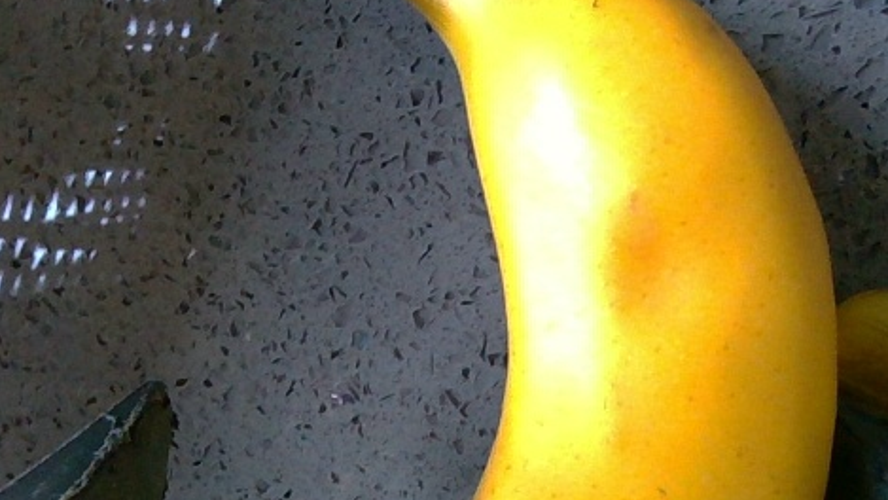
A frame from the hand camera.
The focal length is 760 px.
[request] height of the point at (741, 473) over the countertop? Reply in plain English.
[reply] Relative to the countertop, the height of the point at (741, 473) is 3.8 centimeters.
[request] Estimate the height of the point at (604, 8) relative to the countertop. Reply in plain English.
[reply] Relative to the countertop, the height of the point at (604, 8) is 2.9 centimeters.
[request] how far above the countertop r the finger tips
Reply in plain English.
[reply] The tool tip's height over the countertop is 2.3 centimeters.
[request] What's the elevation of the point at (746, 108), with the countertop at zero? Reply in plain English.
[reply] Measured up from the countertop, the point at (746, 108) is at 3.0 centimeters.
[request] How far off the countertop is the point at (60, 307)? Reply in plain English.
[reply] Measured up from the countertop, the point at (60, 307) is at 0.0 centimeters.
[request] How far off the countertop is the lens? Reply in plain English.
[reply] The camera is 11.7 centimeters above the countertop.
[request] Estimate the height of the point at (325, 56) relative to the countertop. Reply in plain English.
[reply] Measured up from the countertop, the point at (325, 56) is at 0.0 centimeters.
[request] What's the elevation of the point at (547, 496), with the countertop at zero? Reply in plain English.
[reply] Relative to the countertop, the height of the point at (547, 496) is 3.8 centimeters.
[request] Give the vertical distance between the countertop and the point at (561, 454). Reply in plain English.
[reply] Relative to the countertop, the height of the point at (561, 454) is 3.8 centimeters.
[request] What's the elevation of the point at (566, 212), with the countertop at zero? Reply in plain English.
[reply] The point at (566, 212) is 3.5 centimeters above the countertop.
